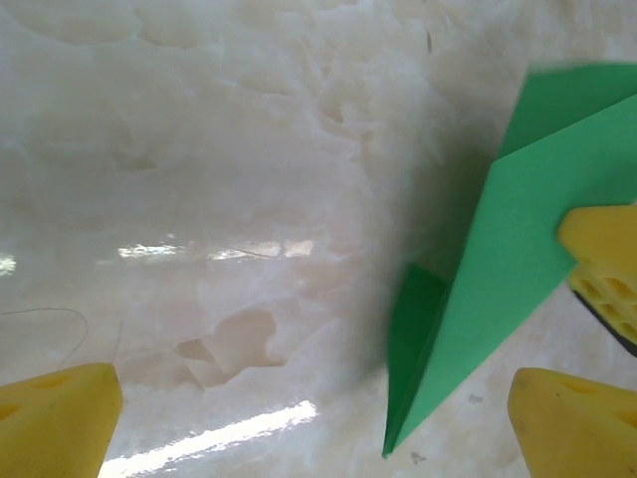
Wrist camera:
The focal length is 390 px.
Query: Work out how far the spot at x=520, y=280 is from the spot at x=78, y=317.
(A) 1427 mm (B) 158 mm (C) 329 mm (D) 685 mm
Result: B
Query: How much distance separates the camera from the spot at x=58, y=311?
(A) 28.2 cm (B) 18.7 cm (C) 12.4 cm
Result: C
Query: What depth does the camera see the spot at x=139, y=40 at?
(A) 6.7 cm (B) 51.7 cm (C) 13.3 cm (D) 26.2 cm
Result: C
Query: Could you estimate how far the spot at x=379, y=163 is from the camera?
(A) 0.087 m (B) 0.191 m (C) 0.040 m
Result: B
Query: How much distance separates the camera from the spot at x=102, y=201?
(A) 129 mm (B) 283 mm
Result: A
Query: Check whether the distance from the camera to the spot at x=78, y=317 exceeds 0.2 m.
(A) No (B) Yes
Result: A
